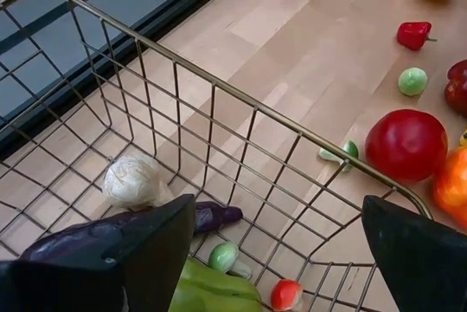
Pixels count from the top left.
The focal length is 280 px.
From the camera's view, is the claim 'the small green ball at (412, 81) is not right of the long purple eggplant at (210, 213)' mistaken? Answer: yes
Trimming the picture from its right side, which would disappear sooner: the whitish garlic-like bulb at (133, 181) or the green pepper at (214, 293)? Answer: the green pepper
For a person facing the camera, which one is on their left, the green pepper at (214, 293) or the small green ball at (412, 81)? Answer: the small green ball
If this image were rotated 180 degrees, on which side of the long purple eggplant at (210, 213) would the whitish garlic-like bulb at (133, 181) be, right or left? Answer: right
